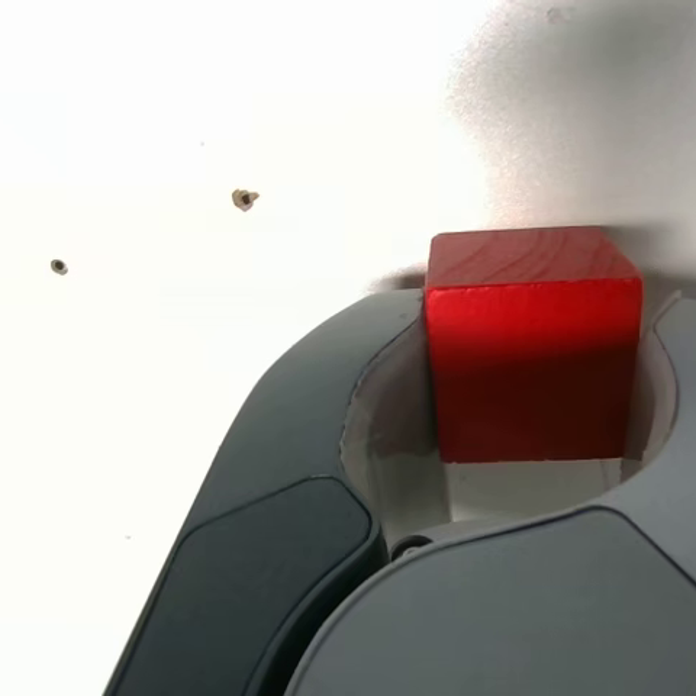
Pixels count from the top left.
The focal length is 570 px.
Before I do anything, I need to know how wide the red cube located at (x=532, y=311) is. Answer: My estimate is 3.8cm.
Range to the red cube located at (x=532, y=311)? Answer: I'd estimate 10.2cm.
